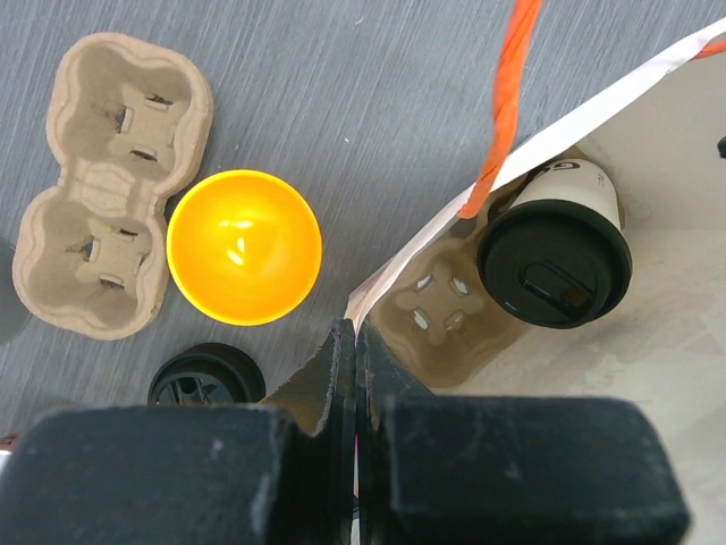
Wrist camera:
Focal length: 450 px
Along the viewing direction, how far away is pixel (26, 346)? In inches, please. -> About 15.0 in.
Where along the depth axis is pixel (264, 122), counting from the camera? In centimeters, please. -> About 36.7 cm.
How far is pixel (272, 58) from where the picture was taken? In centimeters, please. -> About 36.1 cm.
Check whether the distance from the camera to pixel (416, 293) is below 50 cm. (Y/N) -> Y.
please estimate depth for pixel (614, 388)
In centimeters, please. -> About 22.8 cm.
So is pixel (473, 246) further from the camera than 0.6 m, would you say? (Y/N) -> N.
